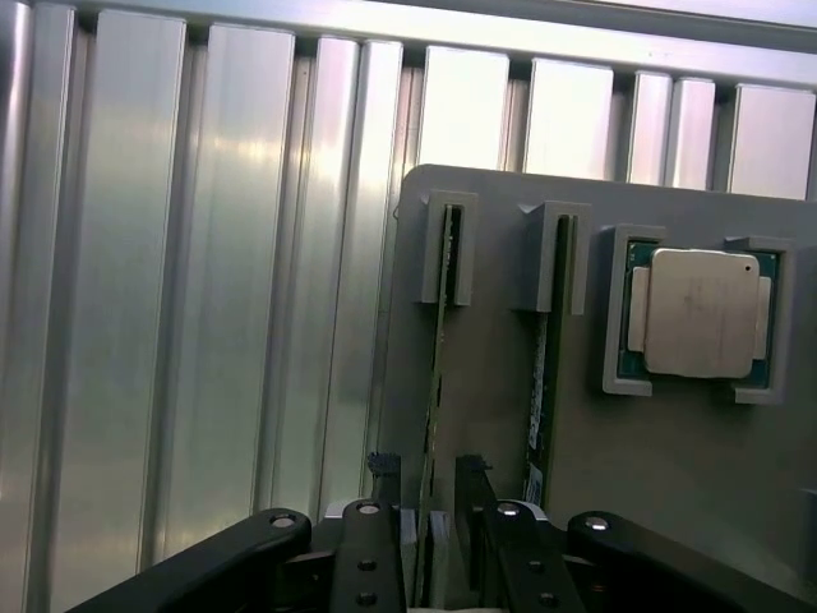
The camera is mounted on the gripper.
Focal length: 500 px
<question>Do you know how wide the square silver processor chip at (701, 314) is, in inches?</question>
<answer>1.6 inches.</answer>
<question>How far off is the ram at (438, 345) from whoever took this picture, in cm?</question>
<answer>15.7 centimetres.</answer>
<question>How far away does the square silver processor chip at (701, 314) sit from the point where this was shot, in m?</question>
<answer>0.169 metres.</answer>
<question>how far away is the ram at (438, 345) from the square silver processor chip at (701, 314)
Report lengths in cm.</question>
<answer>9.1 centimetres.</answer>
